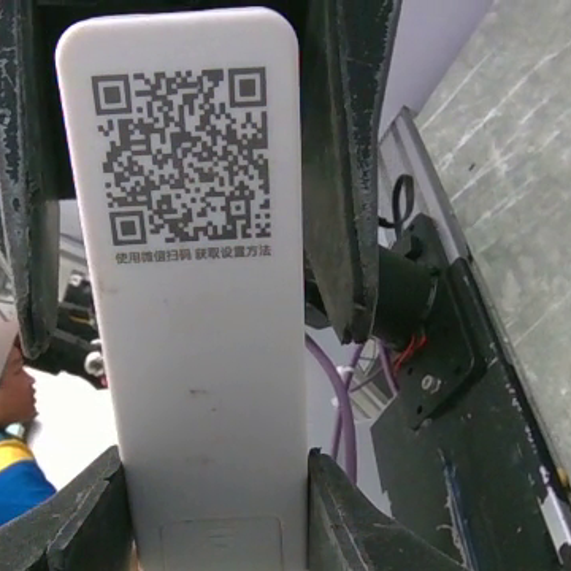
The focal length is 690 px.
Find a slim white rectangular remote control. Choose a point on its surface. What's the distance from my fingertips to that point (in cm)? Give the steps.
Where the fingertips would meet: pixel (222, 464), depth ≈ 14.9 cm
Slim white rectangular remote control: pixel (178, 80), depth ≈ 9.8 cm
Ahead = object depth − fingertip depth = 9.8 − 14.9 = -5.1 cm
Right of the fingertips ≈ -0.4 cm
Down from the fingertips ≈ -6.1 cm
Straight-line distance = √(ahead² + right² + down²) = √((-5.1)² + (-0.4)² + (-6.1)²) = 8.0 cm
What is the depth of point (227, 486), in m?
0.128
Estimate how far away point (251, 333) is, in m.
0.116
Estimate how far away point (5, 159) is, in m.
0.130
